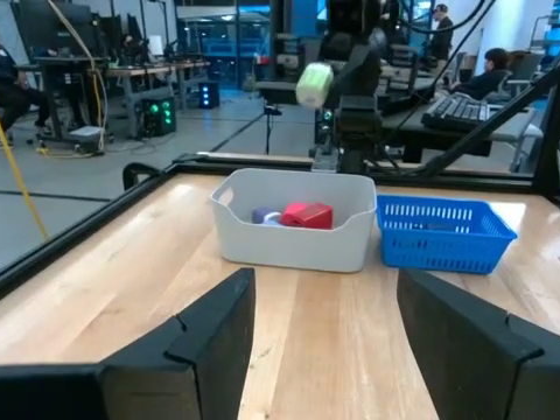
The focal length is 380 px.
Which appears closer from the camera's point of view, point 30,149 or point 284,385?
point 284,385

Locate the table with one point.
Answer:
(176,315)

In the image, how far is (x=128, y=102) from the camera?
14.220 feet

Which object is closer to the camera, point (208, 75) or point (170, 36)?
point (170, 36)

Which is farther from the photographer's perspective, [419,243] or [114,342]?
[419,243]

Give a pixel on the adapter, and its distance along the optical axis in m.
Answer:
[314,85], 0.404 m

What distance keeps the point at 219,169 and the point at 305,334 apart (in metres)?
0.50

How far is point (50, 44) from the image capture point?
3.58 meters

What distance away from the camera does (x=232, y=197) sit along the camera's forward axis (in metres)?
0.53

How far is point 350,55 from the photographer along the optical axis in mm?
454

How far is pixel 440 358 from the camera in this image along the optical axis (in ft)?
0.27

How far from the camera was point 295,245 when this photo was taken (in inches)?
17.11

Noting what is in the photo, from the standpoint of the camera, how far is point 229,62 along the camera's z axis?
16.446 ft

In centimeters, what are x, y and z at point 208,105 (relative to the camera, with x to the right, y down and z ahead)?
(-98.9, -144.3, 526.5)

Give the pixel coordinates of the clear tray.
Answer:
(293,238)

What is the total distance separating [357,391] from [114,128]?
15.938 ft

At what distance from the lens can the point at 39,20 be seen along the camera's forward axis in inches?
136.31

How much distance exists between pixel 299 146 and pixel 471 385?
3.59 m

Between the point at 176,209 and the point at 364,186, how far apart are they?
0.30 meters

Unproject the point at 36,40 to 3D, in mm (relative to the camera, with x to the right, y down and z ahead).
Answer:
(-2214, -1546, 3483)
